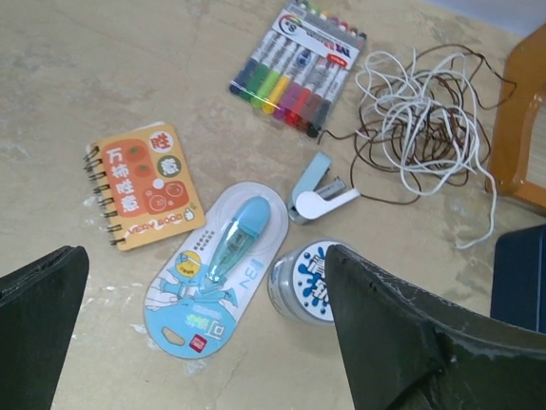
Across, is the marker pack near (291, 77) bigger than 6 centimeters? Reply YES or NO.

YES.

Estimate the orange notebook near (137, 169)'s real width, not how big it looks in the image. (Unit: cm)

~8.4 centimeters.

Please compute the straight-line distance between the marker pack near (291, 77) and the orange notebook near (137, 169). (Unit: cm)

~18.0 centimeters.

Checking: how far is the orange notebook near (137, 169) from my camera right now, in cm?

~37.0 centimeters.

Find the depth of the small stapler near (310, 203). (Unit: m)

~0.363 meters.

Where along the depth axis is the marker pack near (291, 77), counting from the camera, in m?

~0.415 meters.

